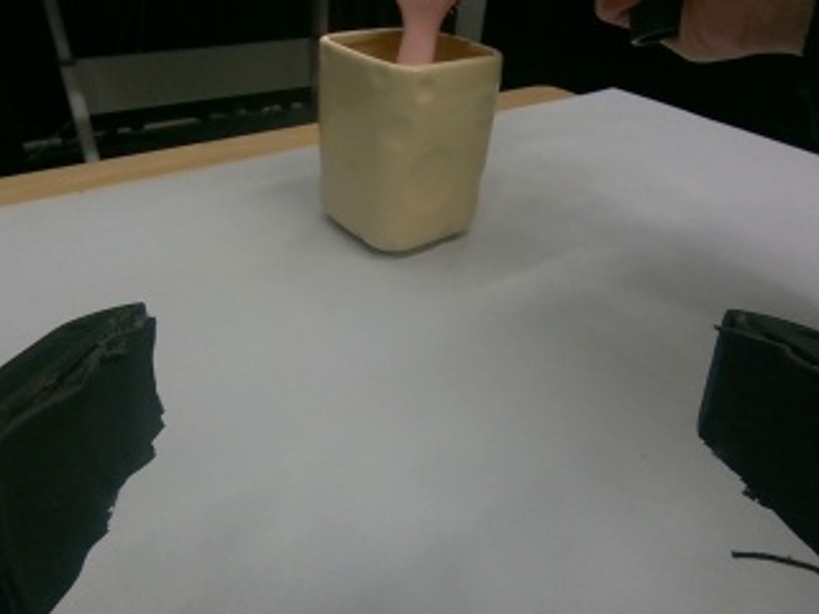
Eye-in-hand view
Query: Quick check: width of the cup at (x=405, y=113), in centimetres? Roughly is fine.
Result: About 10 centimetres, judging by the image.
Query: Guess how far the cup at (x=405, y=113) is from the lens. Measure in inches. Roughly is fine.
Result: Looks like 11 inches.
